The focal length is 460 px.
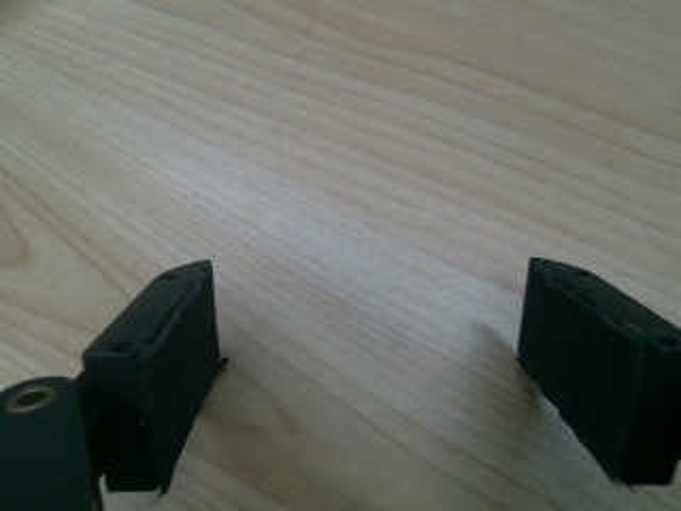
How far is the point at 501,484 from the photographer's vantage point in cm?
9.7

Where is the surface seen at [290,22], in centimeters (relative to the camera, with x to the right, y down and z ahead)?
(-1.8, -8.5, 16.8)

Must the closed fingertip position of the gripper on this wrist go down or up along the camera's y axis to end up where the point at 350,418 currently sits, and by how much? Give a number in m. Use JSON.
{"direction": "down", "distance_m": 0.029}

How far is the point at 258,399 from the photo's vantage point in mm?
103

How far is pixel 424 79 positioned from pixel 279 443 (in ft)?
0.400

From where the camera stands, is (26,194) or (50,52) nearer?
(26,194)

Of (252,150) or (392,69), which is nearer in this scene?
(252,150)

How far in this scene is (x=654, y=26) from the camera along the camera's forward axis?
0.177 m

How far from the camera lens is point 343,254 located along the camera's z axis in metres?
0.122

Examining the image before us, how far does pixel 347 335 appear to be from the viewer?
4.38 inches

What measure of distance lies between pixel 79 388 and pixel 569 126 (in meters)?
0.151

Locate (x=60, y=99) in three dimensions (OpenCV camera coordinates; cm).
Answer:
(-8.9, -5.0, 14.4)

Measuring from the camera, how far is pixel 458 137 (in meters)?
0.143

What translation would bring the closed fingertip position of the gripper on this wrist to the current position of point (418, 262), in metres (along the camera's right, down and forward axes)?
(0.014, -0.005, 0.009)

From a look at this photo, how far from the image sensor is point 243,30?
0.165 m

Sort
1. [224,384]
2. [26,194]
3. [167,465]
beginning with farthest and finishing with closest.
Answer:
1. [26,194]
2. [224,384]
3. [167,465]

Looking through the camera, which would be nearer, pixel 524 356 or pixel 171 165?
pixel 524 356

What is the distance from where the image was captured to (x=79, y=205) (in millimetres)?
125

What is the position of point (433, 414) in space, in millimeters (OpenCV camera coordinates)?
(21, 35, 103)

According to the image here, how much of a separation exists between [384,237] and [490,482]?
0.205ft

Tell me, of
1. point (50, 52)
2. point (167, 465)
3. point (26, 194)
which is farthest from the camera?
point (50, 52)

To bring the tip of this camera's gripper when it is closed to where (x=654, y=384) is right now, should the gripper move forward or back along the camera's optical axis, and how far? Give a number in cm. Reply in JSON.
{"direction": "back", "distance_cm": 4.9}

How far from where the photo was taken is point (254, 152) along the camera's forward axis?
0.448 feet

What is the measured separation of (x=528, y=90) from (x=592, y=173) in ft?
0.122

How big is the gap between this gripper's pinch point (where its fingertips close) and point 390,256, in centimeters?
1.3

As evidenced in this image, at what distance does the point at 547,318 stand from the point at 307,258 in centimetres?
6.0

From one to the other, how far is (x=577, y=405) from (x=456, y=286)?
0.153 ft
